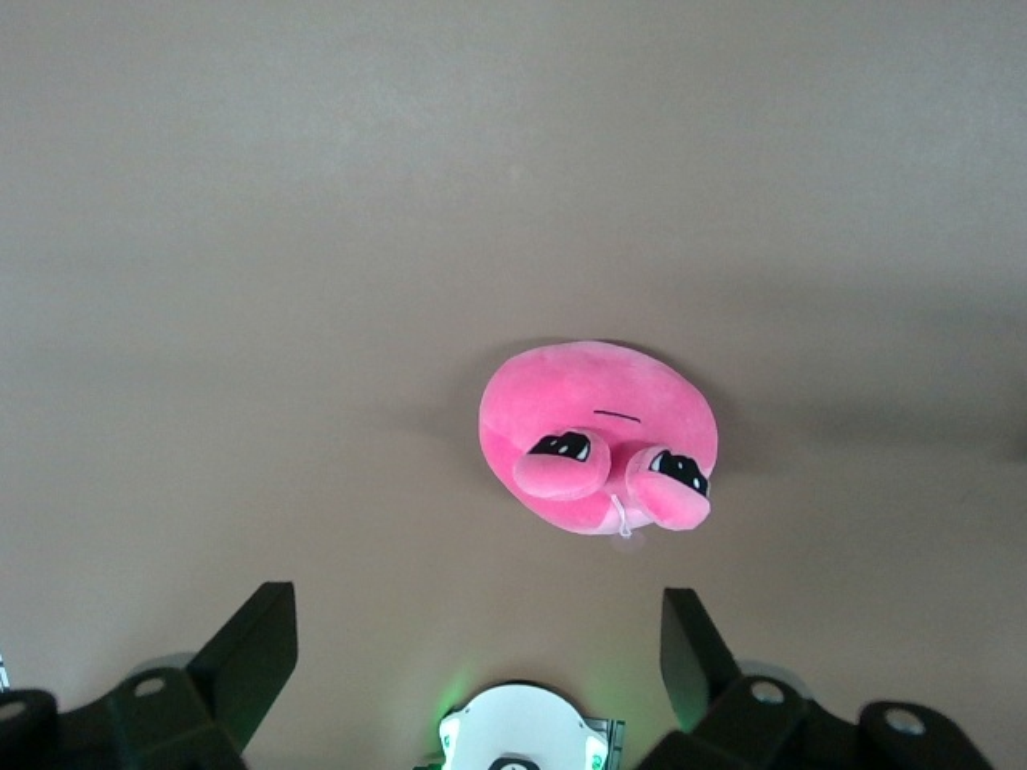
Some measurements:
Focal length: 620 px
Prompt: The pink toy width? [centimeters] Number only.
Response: 18.3

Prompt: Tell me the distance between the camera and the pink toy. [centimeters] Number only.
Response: 42.5

